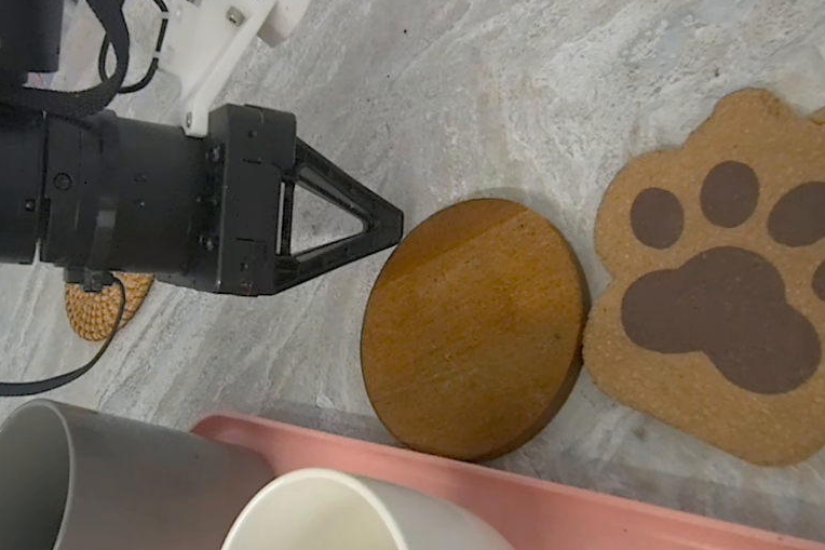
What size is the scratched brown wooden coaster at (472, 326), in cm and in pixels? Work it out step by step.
Physical size ≈ 10.7 cm
Edges: (456, 457), (489, 198)
Size in the image = √((489 − 456)² + (457 − 198)²) = 261 px
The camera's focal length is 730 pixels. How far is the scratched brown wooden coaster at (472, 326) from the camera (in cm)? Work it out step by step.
Depth = focal length × physical size / size in the image = 730 × 10.7 / 261 = 29.9 cm
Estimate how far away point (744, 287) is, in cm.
25.3
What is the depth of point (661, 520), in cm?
24.4
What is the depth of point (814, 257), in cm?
24.2
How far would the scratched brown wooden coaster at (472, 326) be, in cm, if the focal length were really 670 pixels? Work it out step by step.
Depth = focal length × physical size / size in the image = 670 × 10.7 / 261 = 27.5 cm
